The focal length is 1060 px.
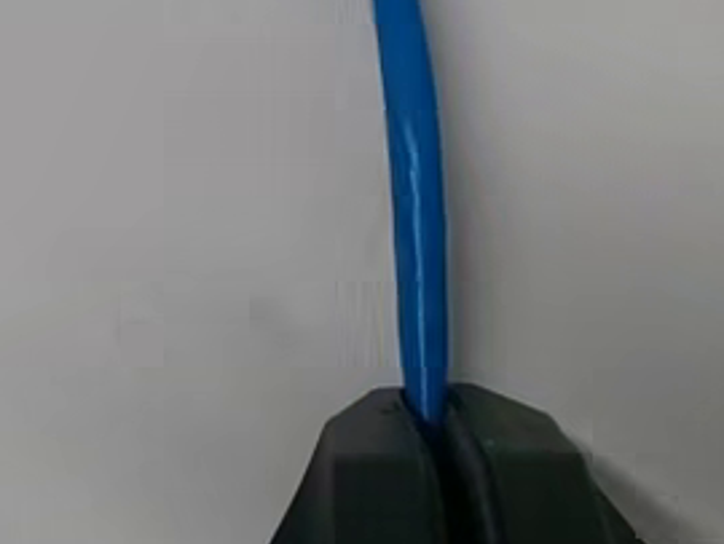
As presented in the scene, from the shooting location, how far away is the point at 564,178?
0.342 ft

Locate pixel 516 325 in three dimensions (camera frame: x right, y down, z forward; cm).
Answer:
(1.5, 0.5, 10.1)

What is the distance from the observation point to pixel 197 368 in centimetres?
10.1

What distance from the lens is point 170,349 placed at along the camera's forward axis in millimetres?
102

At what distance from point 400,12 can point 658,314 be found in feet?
0.122

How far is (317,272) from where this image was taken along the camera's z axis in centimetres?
10.3

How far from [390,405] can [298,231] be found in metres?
0.026

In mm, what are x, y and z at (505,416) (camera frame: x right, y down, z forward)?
(11, 11, 83)

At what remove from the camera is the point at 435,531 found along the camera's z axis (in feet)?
0.230

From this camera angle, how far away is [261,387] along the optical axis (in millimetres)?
101

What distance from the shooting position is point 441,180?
0.096 m

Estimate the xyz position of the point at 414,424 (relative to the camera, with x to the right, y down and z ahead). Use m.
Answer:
(0.004, 0.012, 0.083)

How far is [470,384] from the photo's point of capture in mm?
98

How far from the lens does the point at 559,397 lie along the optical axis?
0.324ft

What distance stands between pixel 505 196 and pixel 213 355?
1.26 inches
